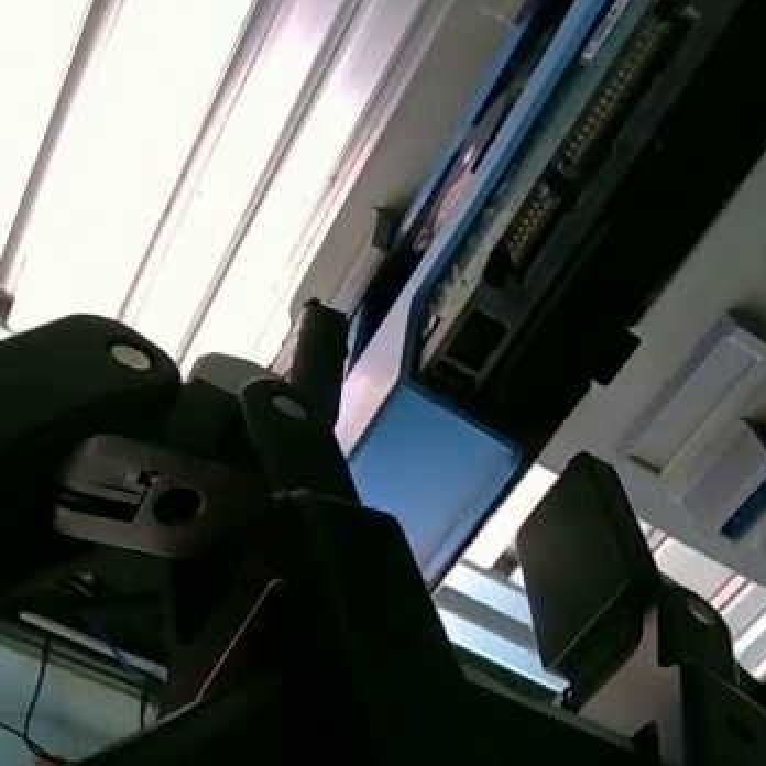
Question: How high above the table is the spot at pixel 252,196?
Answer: approx. 0.0 centimetres

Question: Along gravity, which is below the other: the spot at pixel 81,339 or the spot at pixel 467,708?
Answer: the spot at pixel 81,339

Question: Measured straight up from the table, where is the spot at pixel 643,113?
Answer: approx. 15.2 centimetres

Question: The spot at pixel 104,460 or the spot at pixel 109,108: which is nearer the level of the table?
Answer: the spot at pixel 109,108

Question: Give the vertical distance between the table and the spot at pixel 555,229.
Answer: approx. 15.2 centimetres

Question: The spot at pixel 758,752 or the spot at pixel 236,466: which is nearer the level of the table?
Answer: the spot at pixel 236,466

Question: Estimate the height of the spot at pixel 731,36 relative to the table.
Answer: approx. 15.3 centimetres

